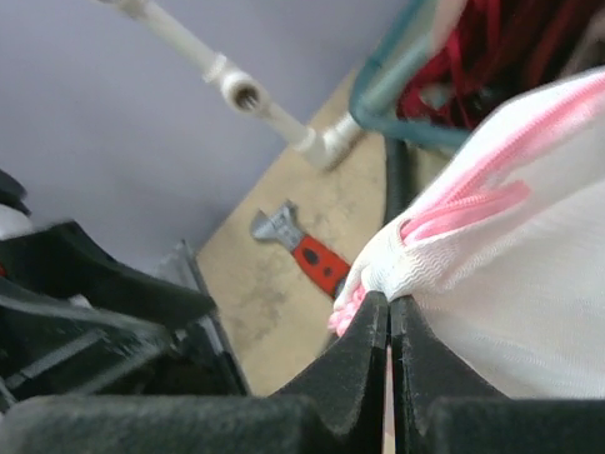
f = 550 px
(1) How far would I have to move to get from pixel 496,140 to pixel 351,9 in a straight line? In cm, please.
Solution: ~68.5 centimetres
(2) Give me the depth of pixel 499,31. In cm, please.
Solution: ~38.4 centimetres
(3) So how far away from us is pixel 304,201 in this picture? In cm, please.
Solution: ~65.9 centimetres
